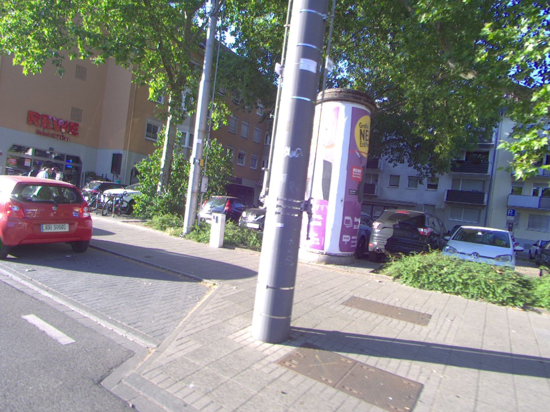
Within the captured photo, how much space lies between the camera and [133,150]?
79.2ft

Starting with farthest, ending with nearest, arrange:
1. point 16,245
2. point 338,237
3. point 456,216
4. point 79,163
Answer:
1. point 456,216
2. point 79,163
3. point 338,237
4. point 16,245

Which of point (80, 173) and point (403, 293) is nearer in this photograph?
point (403, 293)

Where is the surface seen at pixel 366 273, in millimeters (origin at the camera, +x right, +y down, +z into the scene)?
(2043, 1438, 7469)

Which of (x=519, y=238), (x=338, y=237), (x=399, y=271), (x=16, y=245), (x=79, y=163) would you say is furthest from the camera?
(x=519, y=238)

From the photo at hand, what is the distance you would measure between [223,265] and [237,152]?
89.8 feet

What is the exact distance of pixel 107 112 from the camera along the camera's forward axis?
974 inches

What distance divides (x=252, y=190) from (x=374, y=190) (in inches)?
523

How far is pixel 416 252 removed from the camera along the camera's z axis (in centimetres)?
887

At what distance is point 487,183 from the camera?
32.2 metres

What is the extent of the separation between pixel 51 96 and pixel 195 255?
2059 cm

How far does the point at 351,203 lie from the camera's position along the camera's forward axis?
8135 mm

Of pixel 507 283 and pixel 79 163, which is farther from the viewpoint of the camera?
pixel 79 163

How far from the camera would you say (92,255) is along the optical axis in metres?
7.19

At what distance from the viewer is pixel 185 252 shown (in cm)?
823

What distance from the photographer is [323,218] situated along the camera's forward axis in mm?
8087

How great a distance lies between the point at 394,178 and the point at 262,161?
48.1 ft

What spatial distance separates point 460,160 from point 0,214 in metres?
30.8

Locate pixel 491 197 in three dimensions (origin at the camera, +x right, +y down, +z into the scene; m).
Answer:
(20.67, -0.78, 32.05)

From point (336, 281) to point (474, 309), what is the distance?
8.07 feet

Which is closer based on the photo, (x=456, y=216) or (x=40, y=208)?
(x=40, y=208)

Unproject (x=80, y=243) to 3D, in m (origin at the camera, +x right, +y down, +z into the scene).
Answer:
(-4.11, 0.77, 7.24)

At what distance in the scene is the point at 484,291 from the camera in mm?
6296
